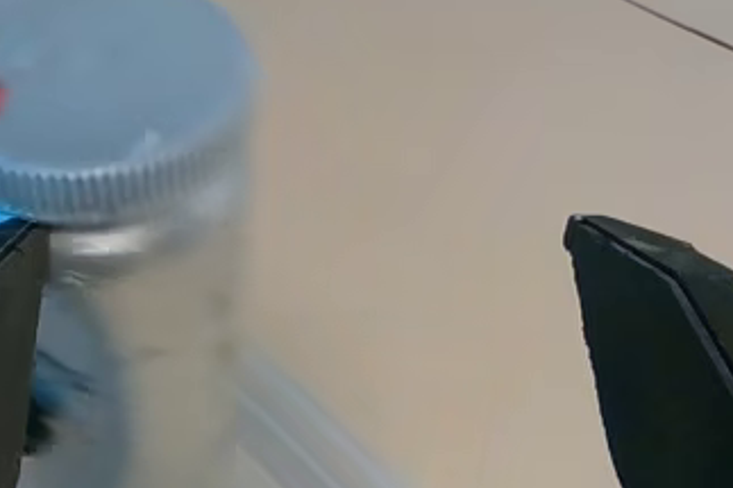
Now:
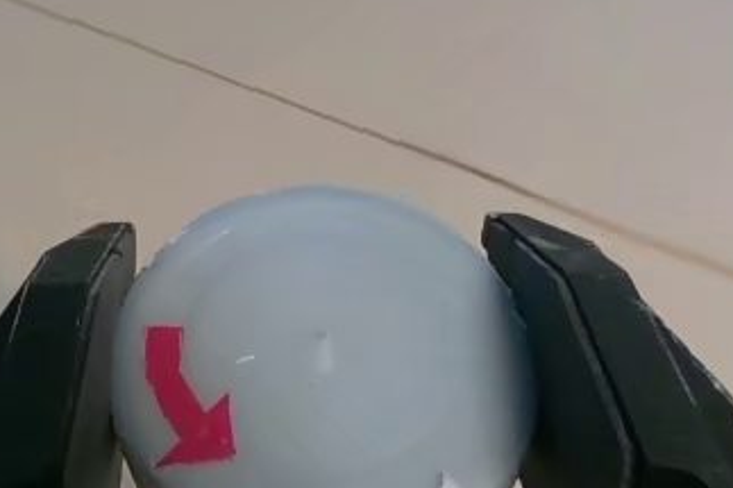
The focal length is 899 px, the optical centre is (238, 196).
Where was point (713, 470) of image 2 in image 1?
on the gripper
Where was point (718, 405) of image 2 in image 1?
on the gripper
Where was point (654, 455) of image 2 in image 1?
on the gripper
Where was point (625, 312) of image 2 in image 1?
on the gripper
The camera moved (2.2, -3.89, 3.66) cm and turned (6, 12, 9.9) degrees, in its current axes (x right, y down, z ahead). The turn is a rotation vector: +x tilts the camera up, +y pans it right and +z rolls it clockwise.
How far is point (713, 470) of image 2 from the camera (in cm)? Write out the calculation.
Same point in image 1: it moves with the camera, so can't triangulate
Estimated depth ≈ 7.6 cm
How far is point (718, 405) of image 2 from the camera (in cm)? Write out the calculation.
Same point in image 1: it moves with the camera, so can't triangulate
Estimated depth ≈ 8.3 cm
